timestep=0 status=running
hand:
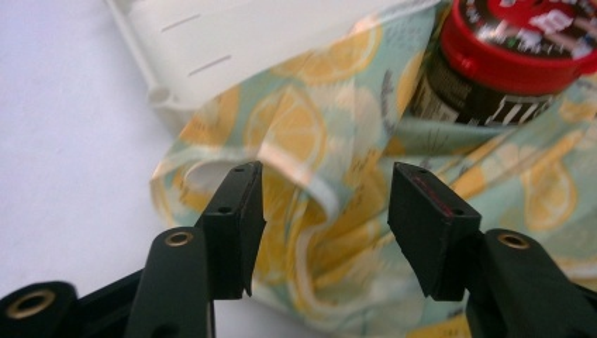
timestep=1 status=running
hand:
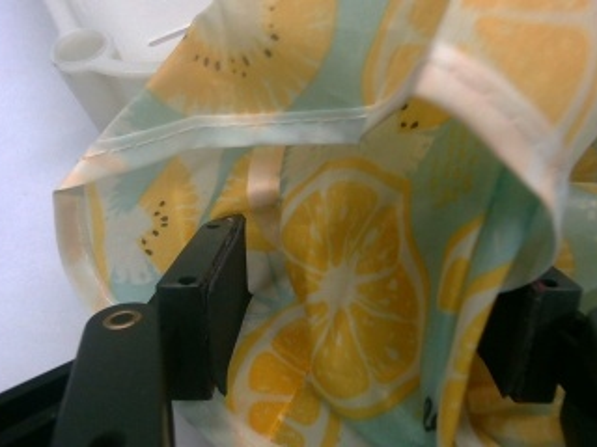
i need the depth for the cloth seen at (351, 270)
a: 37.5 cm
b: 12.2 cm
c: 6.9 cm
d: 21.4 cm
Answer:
c: 6.9 cm
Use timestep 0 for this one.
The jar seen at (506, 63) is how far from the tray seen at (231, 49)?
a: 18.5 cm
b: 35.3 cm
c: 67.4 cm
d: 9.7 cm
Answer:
a: 18.5 cm
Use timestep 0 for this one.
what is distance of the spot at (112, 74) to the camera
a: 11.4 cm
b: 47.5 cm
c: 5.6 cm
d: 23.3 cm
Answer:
d: 23.3 cm
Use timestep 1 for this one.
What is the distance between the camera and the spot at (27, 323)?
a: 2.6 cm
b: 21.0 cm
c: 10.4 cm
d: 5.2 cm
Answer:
c: 10.4 cm
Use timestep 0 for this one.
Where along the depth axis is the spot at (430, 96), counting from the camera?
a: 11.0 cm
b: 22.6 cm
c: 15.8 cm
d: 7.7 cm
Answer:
c: 15.8 cm
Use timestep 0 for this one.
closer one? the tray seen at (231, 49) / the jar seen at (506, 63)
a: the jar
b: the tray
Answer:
a: the jar
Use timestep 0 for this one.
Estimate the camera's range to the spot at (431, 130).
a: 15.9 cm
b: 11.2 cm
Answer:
a: 15.9 cm
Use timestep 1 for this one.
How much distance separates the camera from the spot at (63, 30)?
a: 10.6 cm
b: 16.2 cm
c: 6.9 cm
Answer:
a: 10.6 cm
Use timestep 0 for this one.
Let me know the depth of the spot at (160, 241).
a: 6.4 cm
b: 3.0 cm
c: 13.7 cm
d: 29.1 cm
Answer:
a: 6.4 cm
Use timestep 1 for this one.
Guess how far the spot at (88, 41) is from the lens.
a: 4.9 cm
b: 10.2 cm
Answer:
b: 10.2 cm
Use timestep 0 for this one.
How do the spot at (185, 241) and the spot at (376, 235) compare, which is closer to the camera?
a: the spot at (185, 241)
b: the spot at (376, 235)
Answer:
a: the spot at (185, 241)
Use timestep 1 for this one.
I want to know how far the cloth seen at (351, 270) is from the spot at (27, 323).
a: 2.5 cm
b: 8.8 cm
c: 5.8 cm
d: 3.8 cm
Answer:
b: 8.8 cm
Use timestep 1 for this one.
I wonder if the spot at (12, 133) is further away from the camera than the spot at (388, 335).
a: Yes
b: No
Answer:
a: Yes
